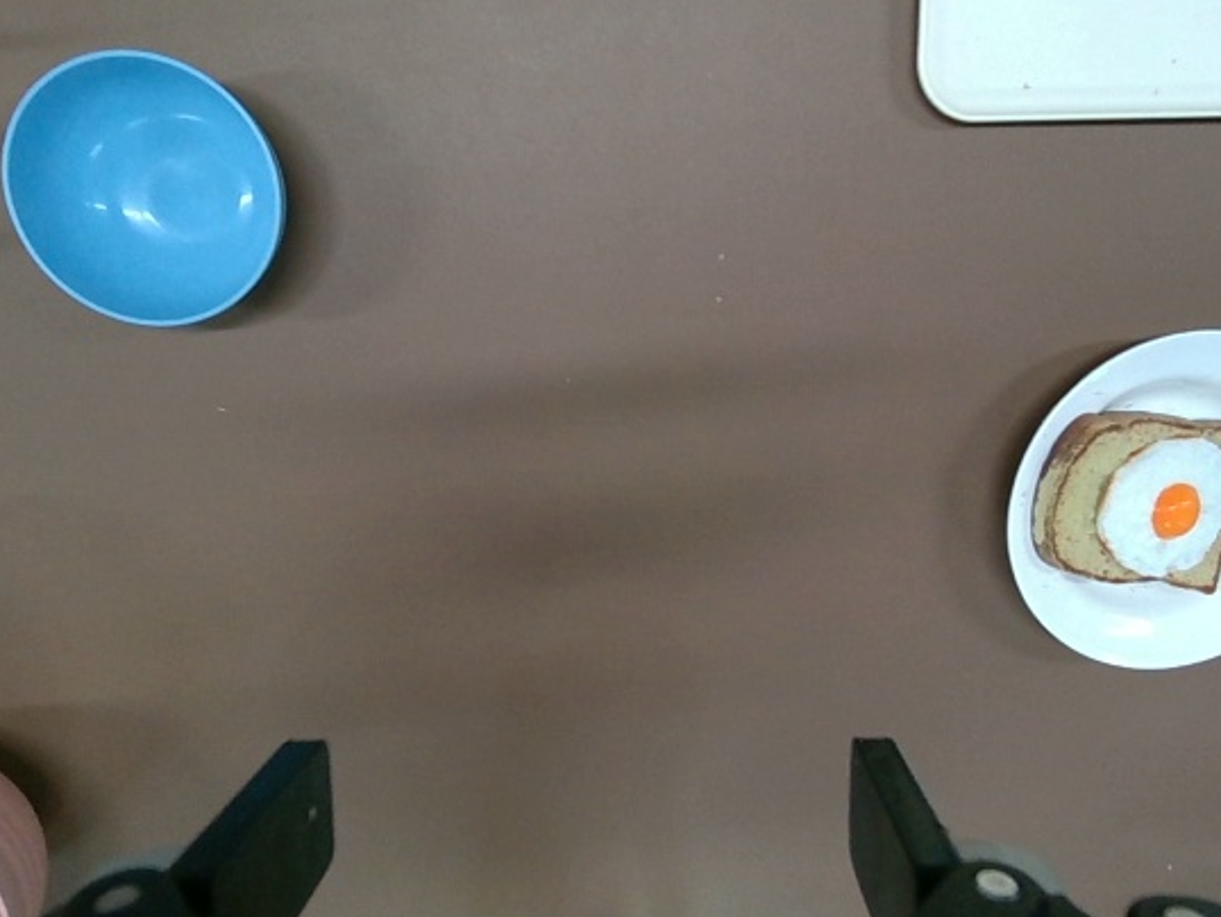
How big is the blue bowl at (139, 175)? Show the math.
True span ≈ 13.3 cm
Edges: (51, 278), (232, 97)
Apparent span = √((232 − 51)² + (278 − 97)²) = 256 px
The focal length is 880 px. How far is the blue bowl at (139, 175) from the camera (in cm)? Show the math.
Depth = focal length × true span / apparent span = 880 × 13.3 / 256 = 45.7 cm
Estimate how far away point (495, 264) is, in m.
0.510
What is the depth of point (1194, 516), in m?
0.549
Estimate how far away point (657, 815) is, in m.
0.609
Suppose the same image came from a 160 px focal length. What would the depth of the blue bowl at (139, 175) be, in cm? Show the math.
Depth = focal length × true span / apparent span = 160 × 13.3 / 256 = 8.3 cm
